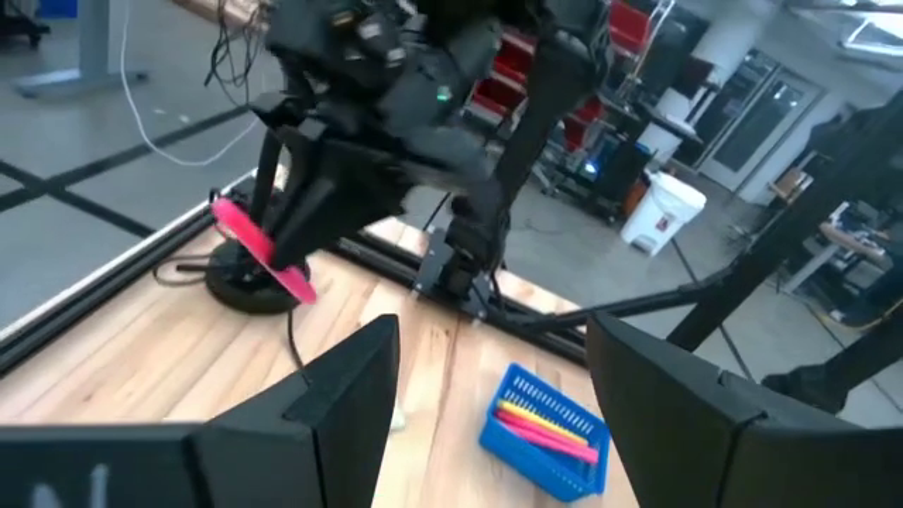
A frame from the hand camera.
How far is the pink marker at x=230, y=216 from the end effector fingertips in cm? Roughly is fine. Just the number.
Answer: 18
